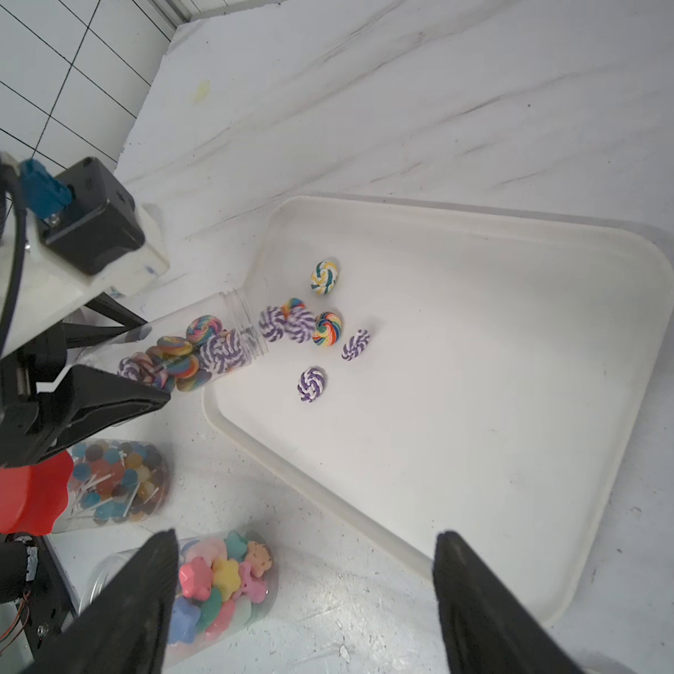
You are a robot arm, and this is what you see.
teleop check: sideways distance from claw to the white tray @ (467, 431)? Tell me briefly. Measured left/right from the fingertips, the white tray @ (467, 431) sits 104 mm to the right.
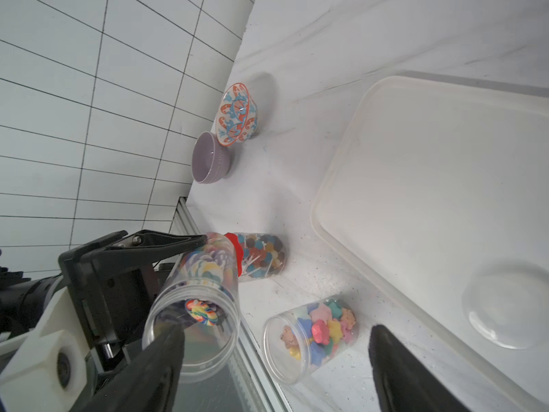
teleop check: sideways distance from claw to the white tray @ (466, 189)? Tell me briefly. Measured left/right from the fingertips, the white tray @ (466, 189) sits 194 mm to the right.
